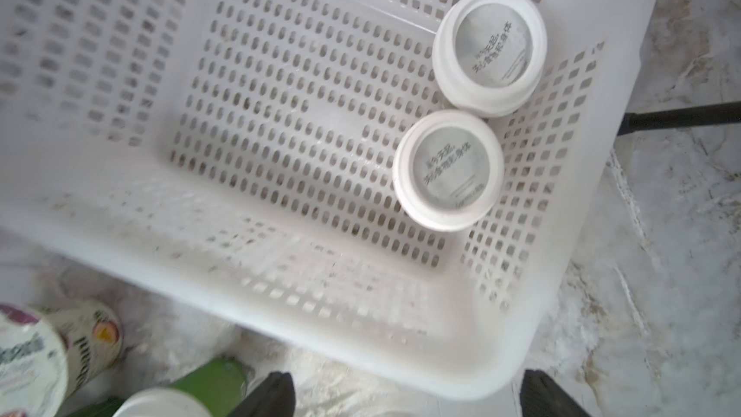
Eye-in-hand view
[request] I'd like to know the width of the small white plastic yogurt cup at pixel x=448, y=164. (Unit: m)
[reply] About 0.068m, judging by the image.
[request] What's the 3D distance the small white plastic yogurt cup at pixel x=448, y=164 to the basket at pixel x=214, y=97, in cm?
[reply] About 21.7cm apart.
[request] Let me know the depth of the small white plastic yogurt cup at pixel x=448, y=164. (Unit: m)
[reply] 0.182m.
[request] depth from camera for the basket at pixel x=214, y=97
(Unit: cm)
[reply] Approximately 25.3cm.
